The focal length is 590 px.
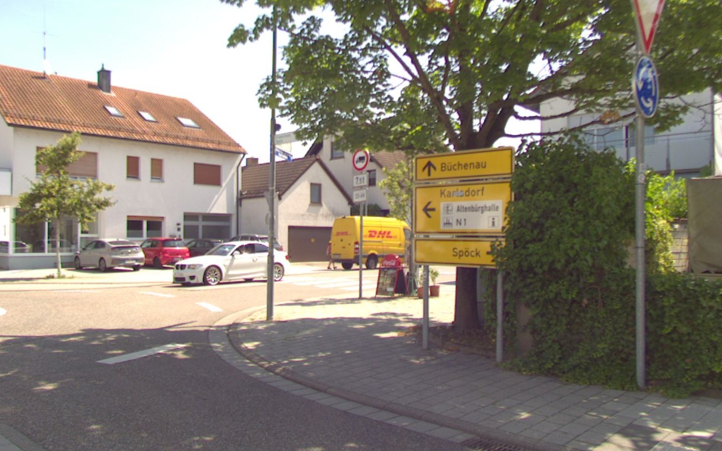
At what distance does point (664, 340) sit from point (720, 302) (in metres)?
0.66

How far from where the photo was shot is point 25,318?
35.0 ft

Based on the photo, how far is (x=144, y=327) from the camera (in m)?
10.0

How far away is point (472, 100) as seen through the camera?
1080 centimetres

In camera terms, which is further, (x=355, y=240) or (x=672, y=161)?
(x=355, y=240)

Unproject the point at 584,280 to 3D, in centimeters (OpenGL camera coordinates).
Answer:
(251, -61, -696)

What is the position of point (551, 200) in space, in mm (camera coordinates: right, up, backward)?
(2084, 266, -6730)

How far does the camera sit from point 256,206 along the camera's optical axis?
3443 cm

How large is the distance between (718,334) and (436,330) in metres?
4.52

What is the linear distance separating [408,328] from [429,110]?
383 centimetres

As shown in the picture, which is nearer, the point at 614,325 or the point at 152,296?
the point at 614,325

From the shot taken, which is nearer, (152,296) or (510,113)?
(510,113)

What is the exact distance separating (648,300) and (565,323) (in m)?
0.87

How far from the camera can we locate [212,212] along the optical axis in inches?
1340

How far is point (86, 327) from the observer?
9.85m

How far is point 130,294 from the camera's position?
16.4 meters

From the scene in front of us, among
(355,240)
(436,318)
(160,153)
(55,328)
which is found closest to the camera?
(55,328)

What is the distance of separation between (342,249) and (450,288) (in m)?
9.92

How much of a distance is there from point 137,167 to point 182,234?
175 inches

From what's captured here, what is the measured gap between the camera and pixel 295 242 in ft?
113

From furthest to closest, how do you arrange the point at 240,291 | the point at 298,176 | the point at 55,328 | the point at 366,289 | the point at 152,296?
1. the point at 298,176
2. the point at 366,289
3. the point at 240,291
4. the point at 152,296
5. the point at 55,328

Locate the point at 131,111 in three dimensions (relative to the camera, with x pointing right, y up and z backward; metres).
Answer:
(-13.80, 6.66, -34.12)

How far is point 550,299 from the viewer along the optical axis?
22.4 feet
